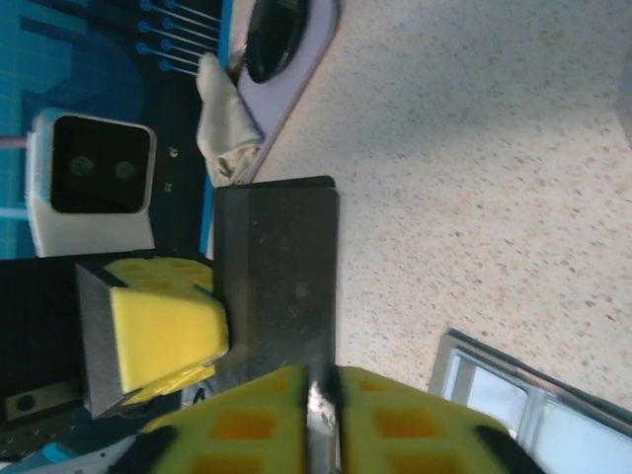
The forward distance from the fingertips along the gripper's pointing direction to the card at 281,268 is 0.025 metres.
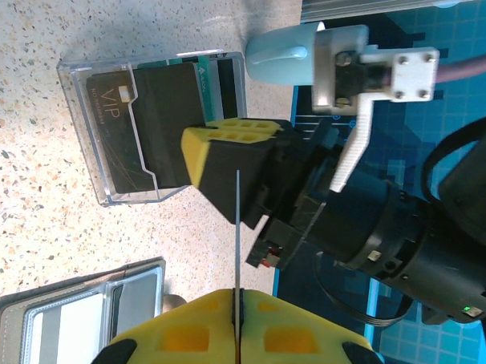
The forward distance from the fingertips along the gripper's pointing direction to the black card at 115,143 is 0.146 metres.
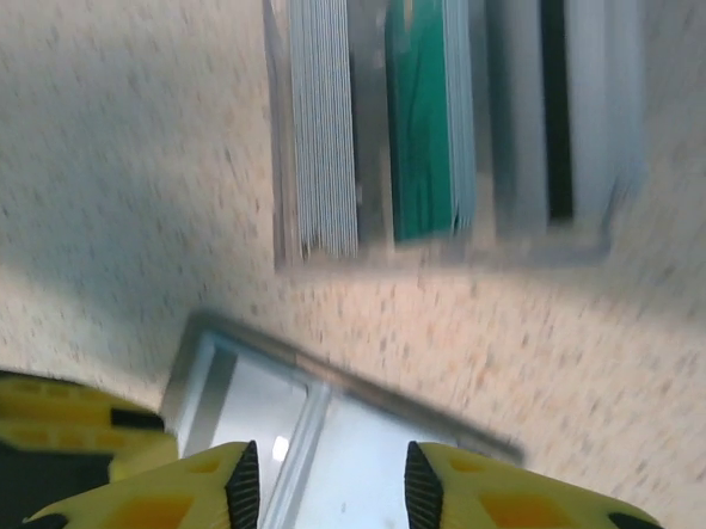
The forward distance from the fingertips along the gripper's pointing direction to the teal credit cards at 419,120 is 0.081 metres.
